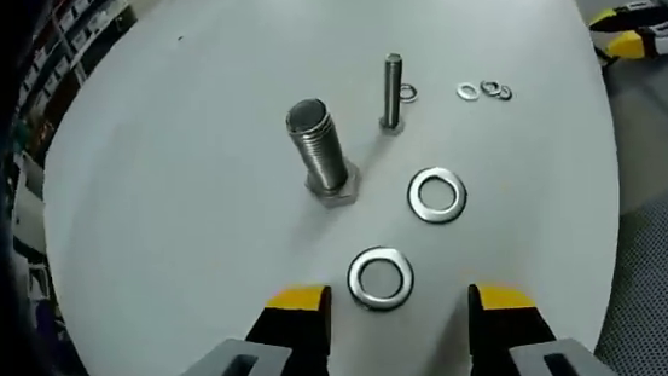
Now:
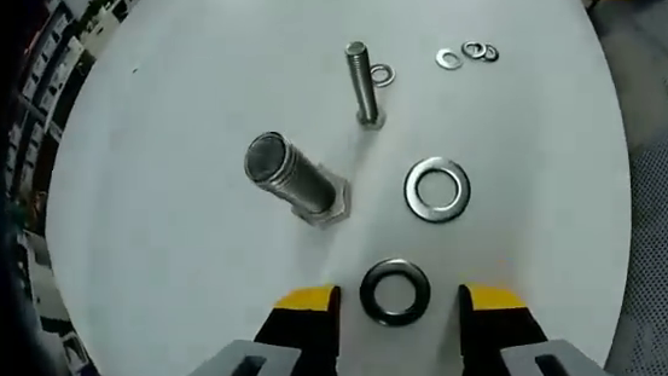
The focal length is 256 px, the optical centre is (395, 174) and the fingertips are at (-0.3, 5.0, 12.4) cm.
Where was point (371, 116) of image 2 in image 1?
[392, 122]
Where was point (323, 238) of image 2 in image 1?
[326, 217]
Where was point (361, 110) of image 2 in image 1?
[385, 115]
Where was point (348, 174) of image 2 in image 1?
[361, 166]
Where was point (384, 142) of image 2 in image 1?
[399, 147]
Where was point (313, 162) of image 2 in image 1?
[338, 138]
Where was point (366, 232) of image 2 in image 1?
[367, 219]
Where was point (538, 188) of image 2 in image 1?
[529, 212]
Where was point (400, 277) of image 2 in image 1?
[387, 265]
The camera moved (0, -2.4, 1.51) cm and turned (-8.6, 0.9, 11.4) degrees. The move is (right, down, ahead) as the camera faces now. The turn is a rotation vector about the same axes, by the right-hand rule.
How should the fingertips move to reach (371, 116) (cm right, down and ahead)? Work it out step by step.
Match in image 1: (392, 122)
Lens distortion: small
Without the rotation = (392, 122) rotated by (8.6, -0.9, -11.4) degrees = (373, 83)
Shift in y = 83 - 116 = -33 px
Pixels from centre = 83 - 174 = -91 px
Depth = (focal length × move down - pixels from centre × move ahead) / shift = (256 × (-2.4) - (-91) × 1.51) / (-33) = (-614.4 - (-137.41)) / (-33) = -476.99 / (-33) = 14.5 cm
Right of the camera = (x - centre x) × depth / focal length = (371 - 395) × 14.5 / 256 = -1.4 cm
Down from the camera = (y - centre y) × depth / focal length = (116 - 174) × 14.5 / 256 = -3.3 cm
From the fingertips = (right, down, depth) - fingertips = (-1.4, -3.3, 14.5) - (-0.3, 5.0, 12.4) = (-1.1, -8.3, 2.1) cm
Between the fingers? no
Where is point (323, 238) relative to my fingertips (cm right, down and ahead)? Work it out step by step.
Match in image 1: (326, 217)
Lens distortion: small
Without the rotation = (326, 217) rotated by (8.6, -0.9, -11.4) degrees = (329, 191)
Shift in y = 191 - 238 = -47 px
Pixels from centre = 191 - 174 = 17 px
Depth = (focal length × move down - pixels from centre × move ahead) / shift = (256 × (-2.4) - 17 × 1.51) / (-47) = (-614.4 - 25.67) / (-47) = -640.07 / (-47) = 13.6 cm
Right of the camera ≈ -4.0 cm
Down from the camera ≈ 3.6 cm
From the fingertips = (right, down, depth) - fingertips = (-4.0, 3.6, 13.6) - (-0.3, 5.0, 12.4) = (-3.7, -1.4, 1.2) cm
Between the fingers? maybe
